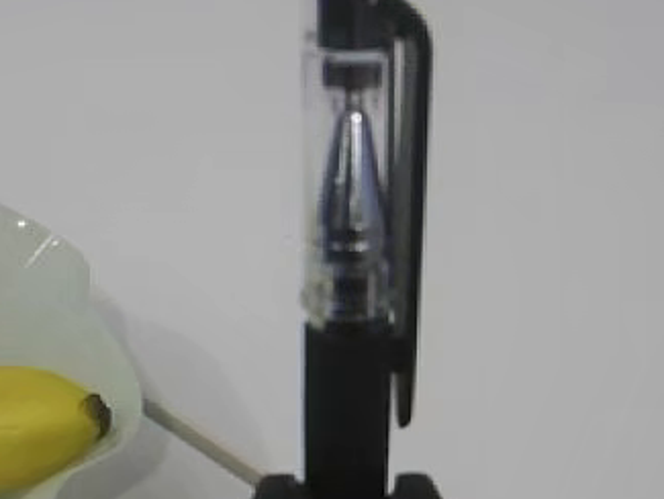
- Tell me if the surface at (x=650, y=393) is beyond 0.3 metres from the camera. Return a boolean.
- True
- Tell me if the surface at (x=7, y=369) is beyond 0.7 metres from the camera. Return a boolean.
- False
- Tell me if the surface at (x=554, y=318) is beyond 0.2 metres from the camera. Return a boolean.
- True
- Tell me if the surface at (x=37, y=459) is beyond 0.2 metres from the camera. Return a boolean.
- True
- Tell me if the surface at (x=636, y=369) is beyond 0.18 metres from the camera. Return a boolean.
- True
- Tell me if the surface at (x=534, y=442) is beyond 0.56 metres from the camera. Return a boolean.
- False
